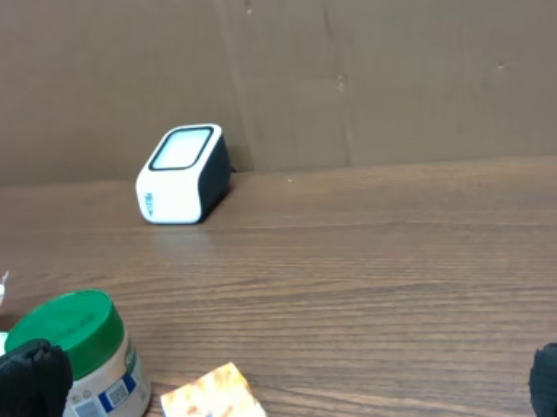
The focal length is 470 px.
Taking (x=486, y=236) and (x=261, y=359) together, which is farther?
(x=486, y=236)

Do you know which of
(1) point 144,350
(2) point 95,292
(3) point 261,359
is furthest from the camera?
(1) point 144,350

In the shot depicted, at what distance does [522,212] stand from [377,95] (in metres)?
0.23

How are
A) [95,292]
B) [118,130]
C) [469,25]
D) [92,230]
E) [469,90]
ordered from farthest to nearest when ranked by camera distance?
[118,130] → [92,230] → [469,90] → [469,25] → [95,292]

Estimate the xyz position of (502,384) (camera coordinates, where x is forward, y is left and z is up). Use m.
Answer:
(0.292, -0.142, -0.111)

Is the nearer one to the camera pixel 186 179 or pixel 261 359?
pixel 261 359

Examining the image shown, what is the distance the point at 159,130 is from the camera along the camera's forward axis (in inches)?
29.08

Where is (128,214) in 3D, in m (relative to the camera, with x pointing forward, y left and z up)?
(0.663, 0.205, -0.007)

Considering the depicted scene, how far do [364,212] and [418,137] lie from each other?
14.9 cm

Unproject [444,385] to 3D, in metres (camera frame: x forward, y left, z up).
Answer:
(0.301, -0.107, -0.115)

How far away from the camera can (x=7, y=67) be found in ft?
2.61

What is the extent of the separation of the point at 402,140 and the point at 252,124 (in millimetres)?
212

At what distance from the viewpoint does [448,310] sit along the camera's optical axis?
36.1 cm

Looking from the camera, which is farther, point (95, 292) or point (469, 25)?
point (469, 25)

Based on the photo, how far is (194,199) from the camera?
0.57 meters

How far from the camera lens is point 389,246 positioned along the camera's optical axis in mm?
456

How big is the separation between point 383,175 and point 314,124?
0.388ft

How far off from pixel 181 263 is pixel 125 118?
0.34m

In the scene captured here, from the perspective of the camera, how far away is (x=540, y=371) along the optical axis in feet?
0.30

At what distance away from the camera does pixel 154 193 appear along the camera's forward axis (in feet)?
1.93

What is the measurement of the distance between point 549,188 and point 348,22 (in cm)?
29.8

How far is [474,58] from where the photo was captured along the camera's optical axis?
53.1 centimetres

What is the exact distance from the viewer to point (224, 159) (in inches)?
24.99
